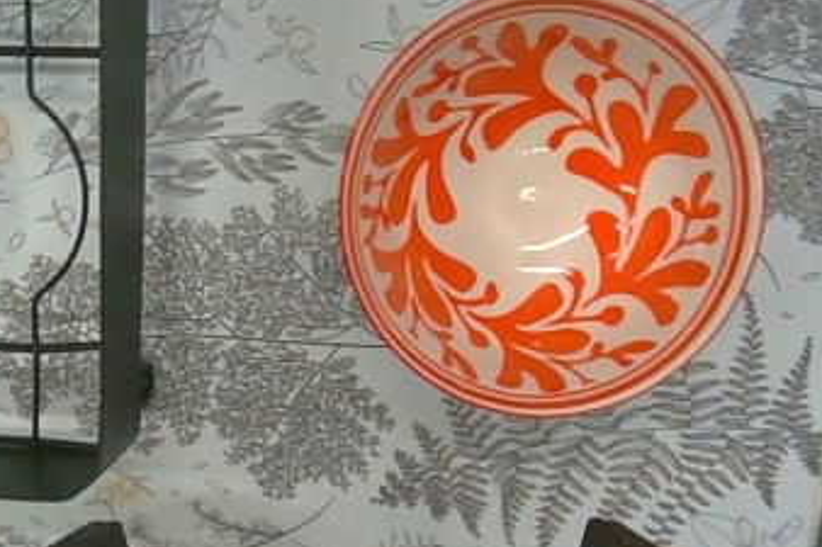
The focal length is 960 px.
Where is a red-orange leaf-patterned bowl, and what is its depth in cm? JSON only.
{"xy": [550, 212], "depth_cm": 30.1}
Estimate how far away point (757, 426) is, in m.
0.328
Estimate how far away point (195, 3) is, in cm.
30.4
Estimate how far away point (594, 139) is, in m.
0.292
